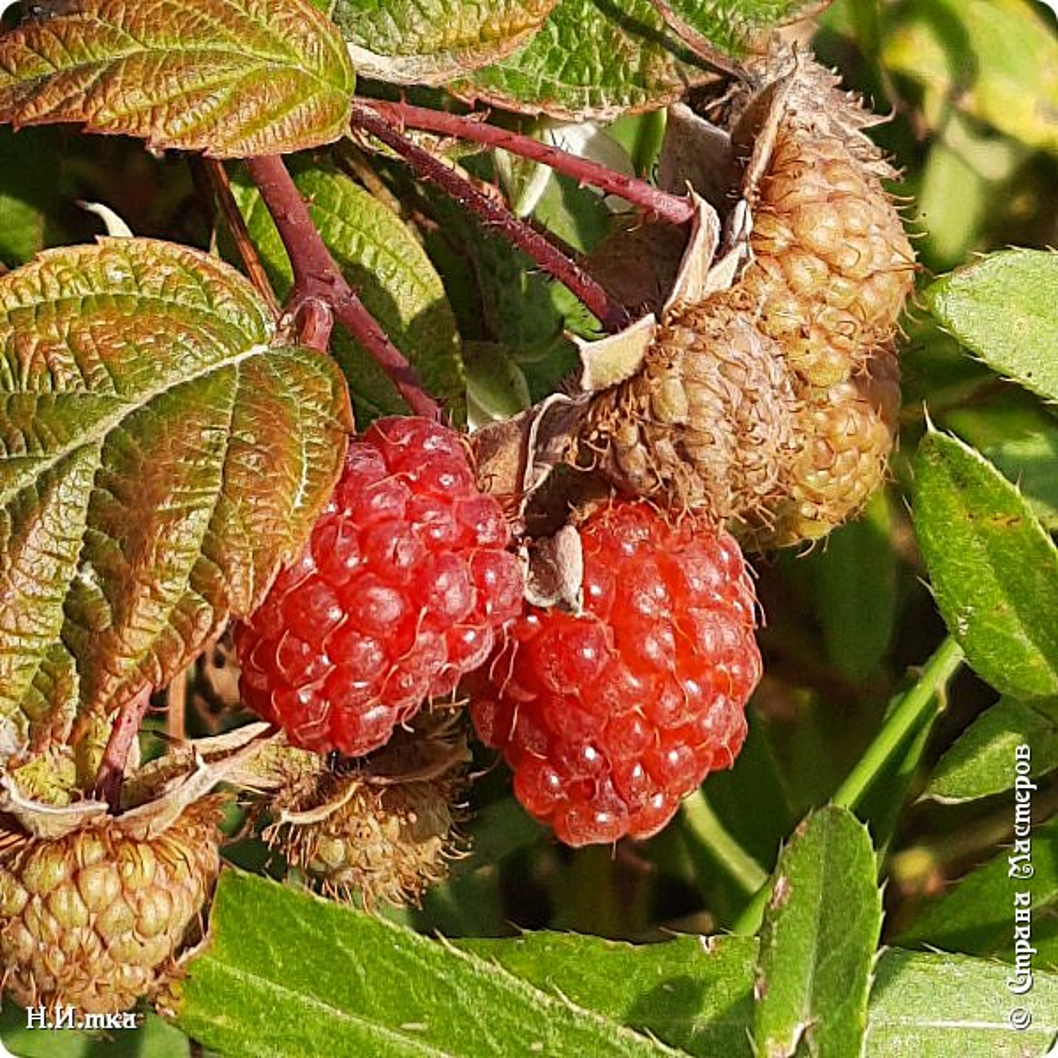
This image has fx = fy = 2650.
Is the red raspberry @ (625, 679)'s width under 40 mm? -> yep
